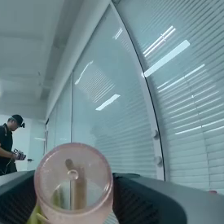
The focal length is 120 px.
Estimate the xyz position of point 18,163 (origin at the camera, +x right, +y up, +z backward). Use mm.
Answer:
(-2471, -1473, -2589)

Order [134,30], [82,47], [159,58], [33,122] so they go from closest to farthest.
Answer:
[159,58]
[134,30]
[82,47]
[33,122]

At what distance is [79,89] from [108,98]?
61.8 centimetres

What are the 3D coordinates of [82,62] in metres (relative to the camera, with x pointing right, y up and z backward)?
(-0.337, 0.600, -1.384)

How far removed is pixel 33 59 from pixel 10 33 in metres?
0.808

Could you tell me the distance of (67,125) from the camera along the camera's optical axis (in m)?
1.519

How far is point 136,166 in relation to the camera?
574mm

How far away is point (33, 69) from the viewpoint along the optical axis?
2531 mm

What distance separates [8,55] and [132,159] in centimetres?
307.8

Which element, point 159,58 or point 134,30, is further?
point 134,30

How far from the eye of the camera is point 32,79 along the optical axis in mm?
2821

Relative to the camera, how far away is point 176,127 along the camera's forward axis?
1.533 ft

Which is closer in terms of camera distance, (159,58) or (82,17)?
(159,58)

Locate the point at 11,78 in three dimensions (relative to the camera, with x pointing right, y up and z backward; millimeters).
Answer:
(-2710, 967, -2561)

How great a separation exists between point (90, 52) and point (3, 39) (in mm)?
2067

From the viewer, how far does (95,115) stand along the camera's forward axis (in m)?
0.957

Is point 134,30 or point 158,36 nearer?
point 158,36

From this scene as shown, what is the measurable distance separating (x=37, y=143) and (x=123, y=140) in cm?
334.8

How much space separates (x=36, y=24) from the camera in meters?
1.626

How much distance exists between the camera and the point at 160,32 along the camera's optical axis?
54.8 centimetres

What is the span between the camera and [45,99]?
3689mm

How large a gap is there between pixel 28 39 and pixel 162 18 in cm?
243.5

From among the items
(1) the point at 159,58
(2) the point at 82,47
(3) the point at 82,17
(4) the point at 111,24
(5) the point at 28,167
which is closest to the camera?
(1) the point at 159,58
